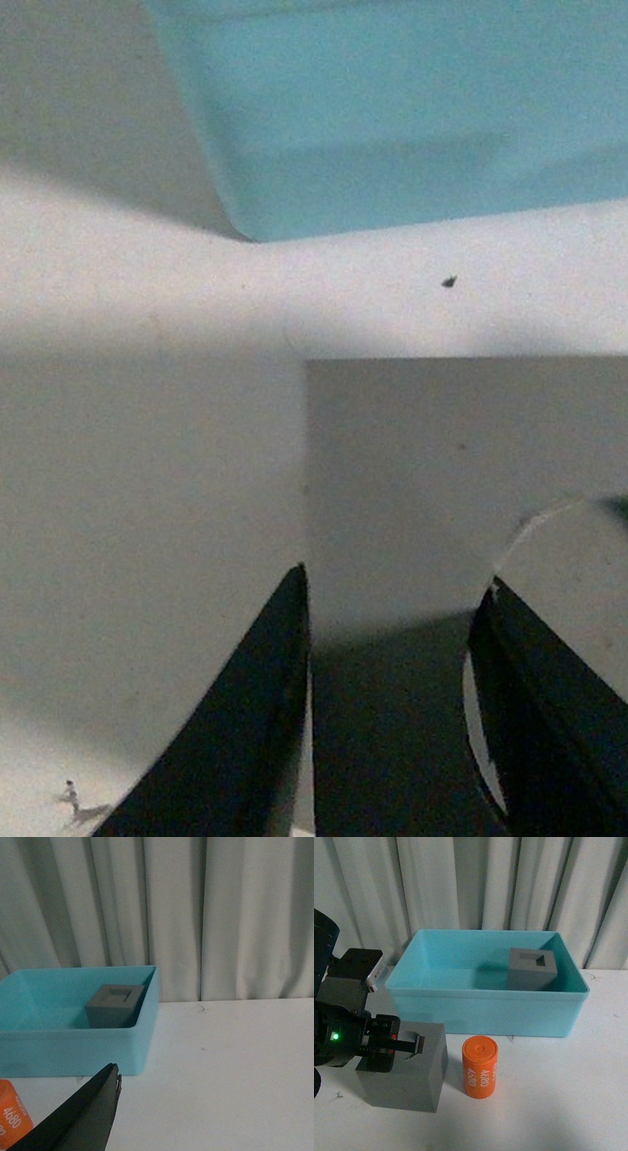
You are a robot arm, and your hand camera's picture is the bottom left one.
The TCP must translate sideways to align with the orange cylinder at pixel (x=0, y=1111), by 24 cm left.
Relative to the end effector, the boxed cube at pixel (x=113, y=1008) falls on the left.
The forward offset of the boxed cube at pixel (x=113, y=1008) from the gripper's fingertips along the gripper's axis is 34 cm.
